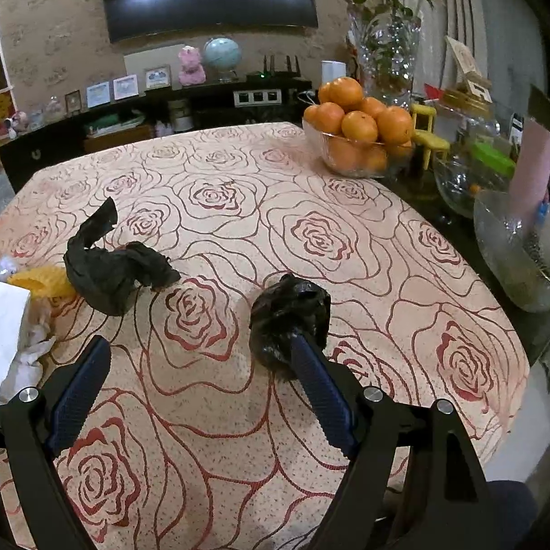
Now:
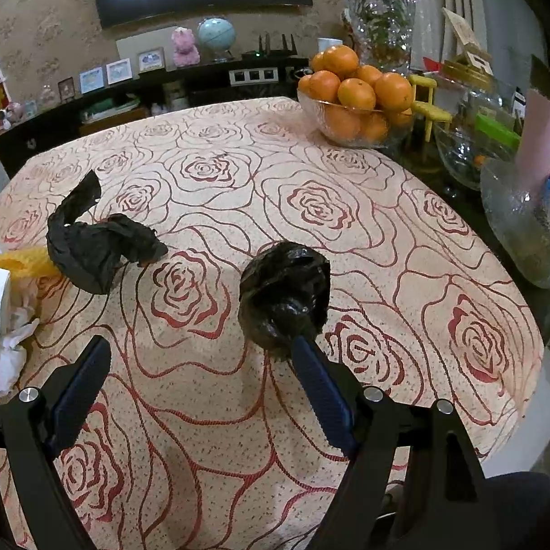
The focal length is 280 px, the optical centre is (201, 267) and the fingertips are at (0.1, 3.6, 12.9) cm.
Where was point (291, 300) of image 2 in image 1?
[295, 329]
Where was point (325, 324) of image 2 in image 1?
[324, 348]
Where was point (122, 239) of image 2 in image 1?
[139, 266]
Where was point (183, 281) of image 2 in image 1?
[194, 306]
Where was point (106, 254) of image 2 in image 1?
[123, 279]
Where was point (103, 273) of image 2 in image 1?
[119, 296]
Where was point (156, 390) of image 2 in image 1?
[170, 406]
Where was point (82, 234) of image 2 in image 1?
[102, 259]
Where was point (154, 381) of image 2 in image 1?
[168, 398]
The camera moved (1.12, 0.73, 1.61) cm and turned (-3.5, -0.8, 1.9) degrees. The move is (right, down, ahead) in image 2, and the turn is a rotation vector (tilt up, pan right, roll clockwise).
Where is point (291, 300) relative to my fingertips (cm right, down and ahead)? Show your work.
Same point in image 1: (295, 329)
Lens distortion: small
Without the rotation = (295, 329) rotated by (3.5, 0.8, -1.9) degrees = (300, 308)
Disparity in x = 300 − 291 = 9 px, too small to triangulate
Estimated depth ≈ 12.7 cm
Right of the camera ≈ 4.2 cm
Down from the camera ≈ 1.6 cm
Offset = (right, down, depth) − fingertips = (4.2, 1.6, 12.7) − (0.1, 3.6, 12.9) = (4.1, -2.0, -0.2) cm
Between the fingers? no
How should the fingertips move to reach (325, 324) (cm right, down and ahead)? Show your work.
Same point in image 1: (324, 348)
Lens distortion: too large to triangulate
Estimated depth ≈ 15.5 cm
Right of the camera ≈ 7.5 cm
Down from the camera ≈ 3.4 cm
Offset = (right, down, depth) − fingertips = (7.5, 3.4, 15.5) − (0.1, 3.6, 12.9) = (7.4, -0.2, 2.6) cm
Between the fingers? no
